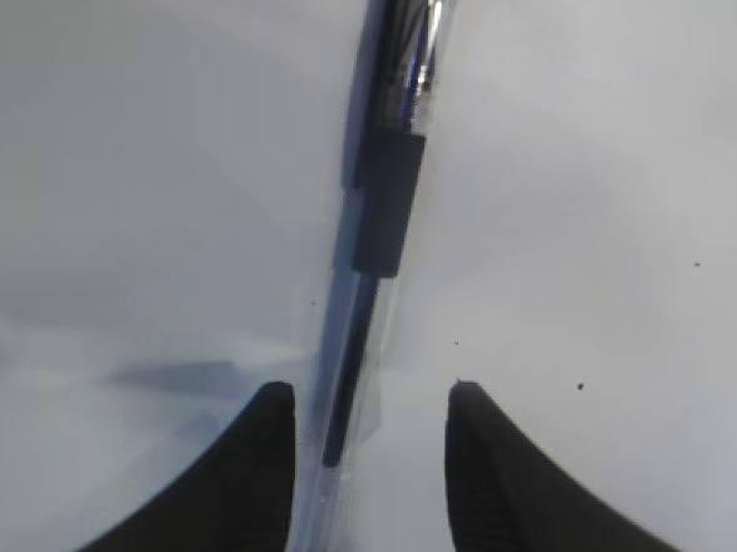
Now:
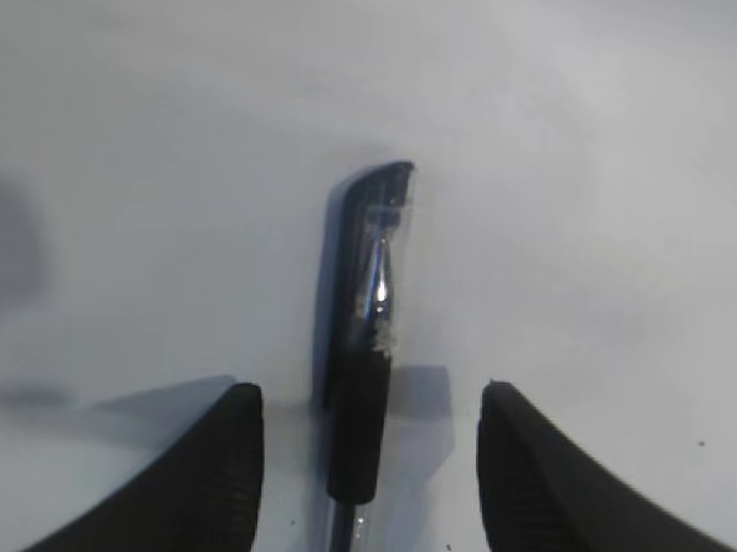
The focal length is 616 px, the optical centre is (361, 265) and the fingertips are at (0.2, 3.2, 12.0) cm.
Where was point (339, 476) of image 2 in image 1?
[366, 249]
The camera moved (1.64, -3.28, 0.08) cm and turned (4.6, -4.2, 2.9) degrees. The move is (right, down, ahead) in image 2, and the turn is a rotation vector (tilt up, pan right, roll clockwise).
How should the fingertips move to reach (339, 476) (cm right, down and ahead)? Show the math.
In image 1: (366, 249)
Lens distortion: small
With the camera's turn undone = (366, 249) rotated by (-4.6, 4.2, -2.9) degrees = (412, 297)
Parallax in y = 297 - 476 = -179 px
Pixels from centre = 297 - 265 = 32 px
Depth = (focal length · move down - pixels from centre · move ahead) / parallax = (616 · (-3.28) - 32 · 0.08) / (-179) = (-2020.48 - 2.56) / (-179) = -2023.04 / (-179) = 11.3 cm
Right of the camera = (x - centre x) · depth / focal length = (339 - 361) · 11.3 / 616 = -0.4 cm
Down from the camera = (y - centre y) · depth / focal length = (476 - 265) · 11.3 / 616 = 3.9 cm
From the fingertips = (right, down, depth) - fingertips = (-0.4, 3.9, 11.3) - (0.2, 3.2, 12.0) = (-0.6, 0.7, -0.7) cm
Would the fingertips close on that exact spot? yes
